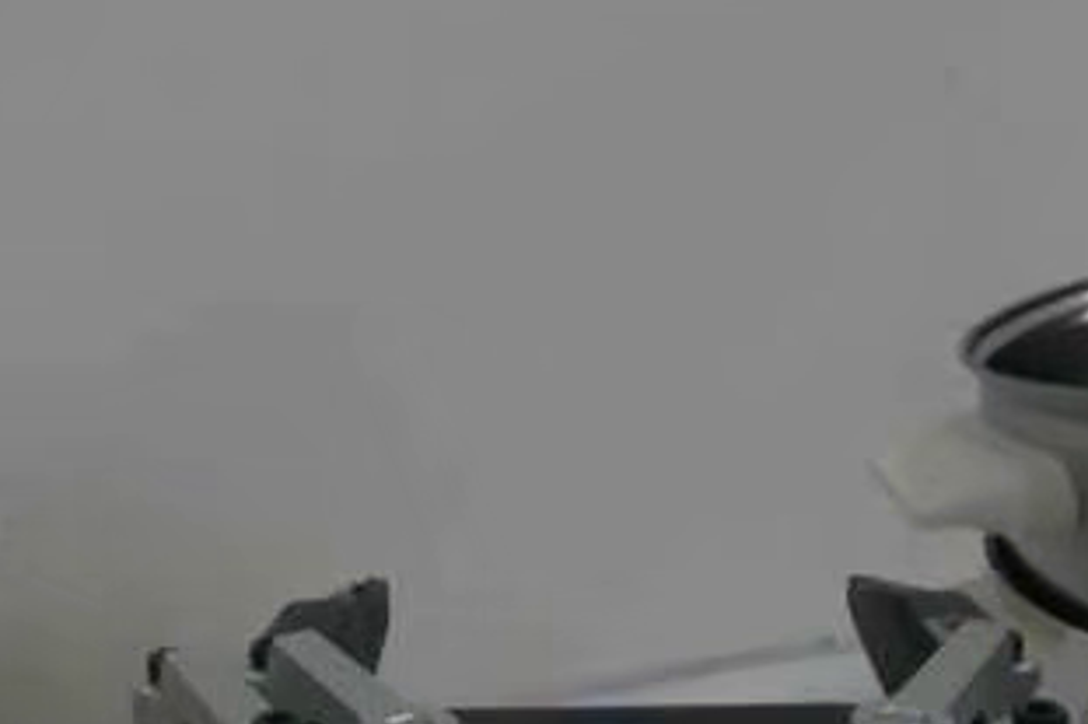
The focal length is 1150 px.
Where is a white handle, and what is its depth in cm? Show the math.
Pixel: (967, 477)
Opposite edges: (879, 473), (1065, 473)
Size in pixels = 1065 - 879 = 186 px
Physical size: about 5.6 cm
Depth = focal length * physical size / size in pixels = 1150 * 5.6 / 186 = 34.6 cm
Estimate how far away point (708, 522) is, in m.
0.710
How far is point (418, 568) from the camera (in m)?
0.729
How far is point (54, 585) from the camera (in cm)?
75.2
